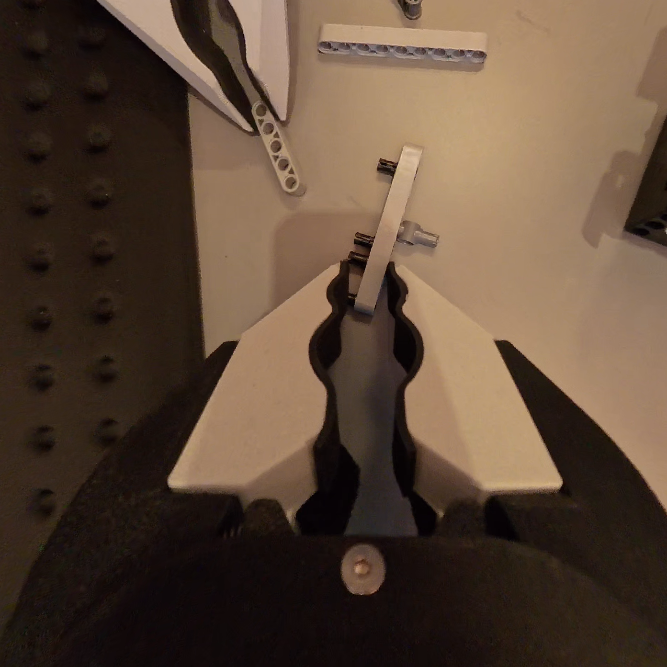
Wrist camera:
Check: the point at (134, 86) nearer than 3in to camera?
nope
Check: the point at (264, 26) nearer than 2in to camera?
nope
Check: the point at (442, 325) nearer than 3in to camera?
nope
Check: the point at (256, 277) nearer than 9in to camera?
yep
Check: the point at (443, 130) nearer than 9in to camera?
yep
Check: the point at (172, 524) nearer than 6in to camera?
yep
